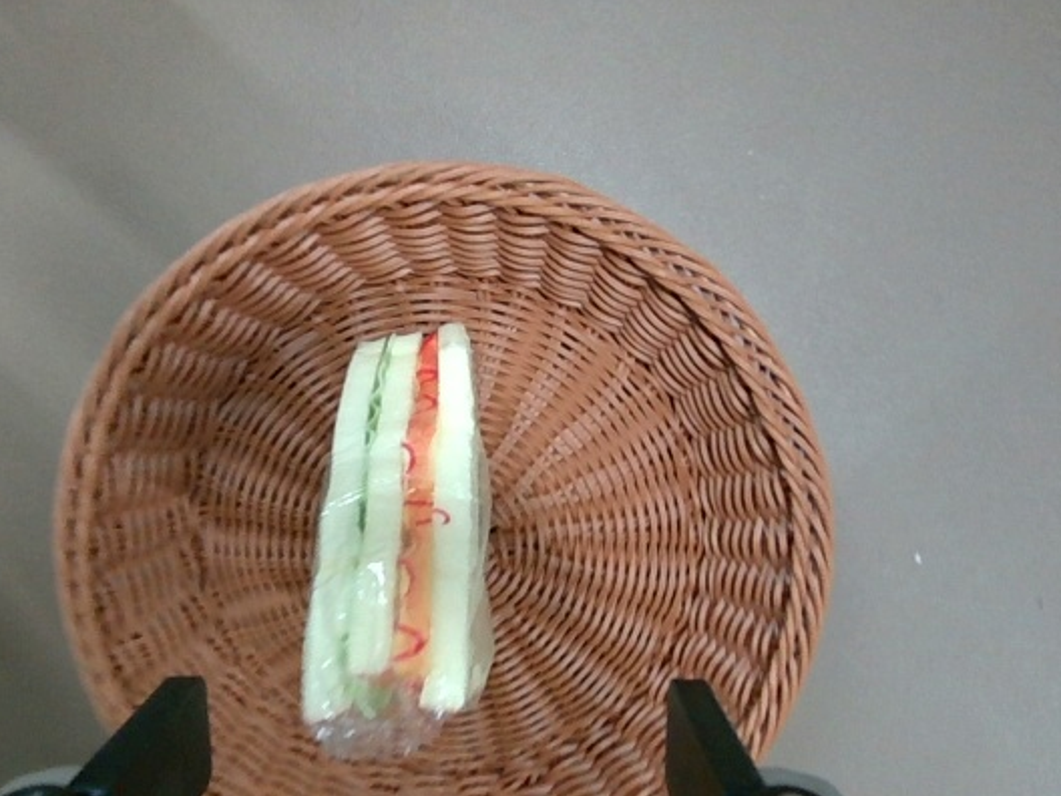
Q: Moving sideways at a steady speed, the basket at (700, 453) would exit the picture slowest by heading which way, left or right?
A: left
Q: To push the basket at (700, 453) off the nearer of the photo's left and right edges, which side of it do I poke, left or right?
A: left
